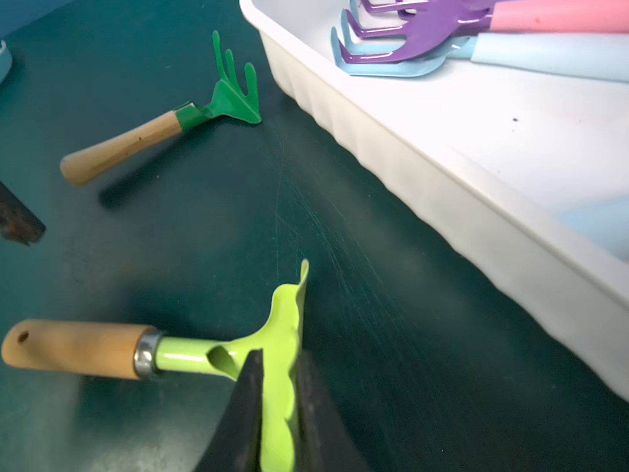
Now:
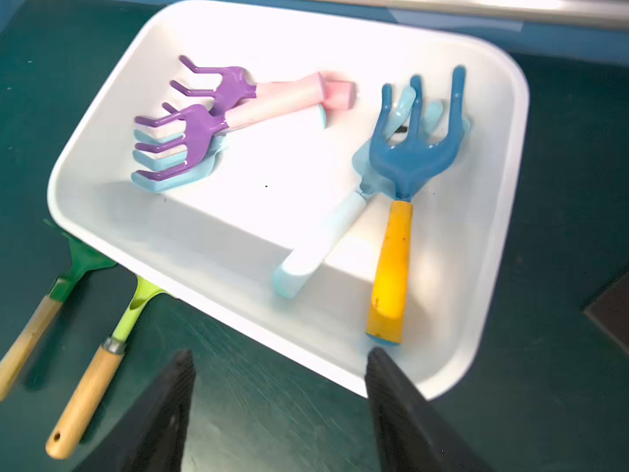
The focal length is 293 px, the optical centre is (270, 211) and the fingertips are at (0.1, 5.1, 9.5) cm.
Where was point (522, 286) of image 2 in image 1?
out of view
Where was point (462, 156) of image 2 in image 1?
out of view
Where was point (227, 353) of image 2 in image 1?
[370, 303]
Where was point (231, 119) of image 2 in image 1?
[502, 14]
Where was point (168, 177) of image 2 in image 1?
[364, 63]
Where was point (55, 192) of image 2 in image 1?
out of view
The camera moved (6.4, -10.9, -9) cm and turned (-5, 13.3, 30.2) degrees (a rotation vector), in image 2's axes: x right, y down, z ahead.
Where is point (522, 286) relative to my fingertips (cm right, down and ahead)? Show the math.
In image 1: out of view, so can't triangulate
Depth ≈ 22.6 cm
Right of the camera ≈ 19.5 cm
Down from the camera ≈ 5.4 cm
Offset = (right, down, depth) - fingertips = (19.5, 5.4, 22.6) - (0.1, 5.1, 9.5) = (19.4, 0.3, 13.1) cm
Between the fingers? no
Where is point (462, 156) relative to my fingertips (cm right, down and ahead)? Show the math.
In image 1: out of view, so can't triangulate
Depth ≈ 26.2 cm
Right of the camera ≈ 17.1 cm
Down from the camera ≈ -4.6 cm
Offset = (right, down, depth) - fingertips = (17.1, -4.6, 26.2) - (0.1, 5.1, 9.5) = (17.0, -9.7, 16.7) cm
Between the fingers? no
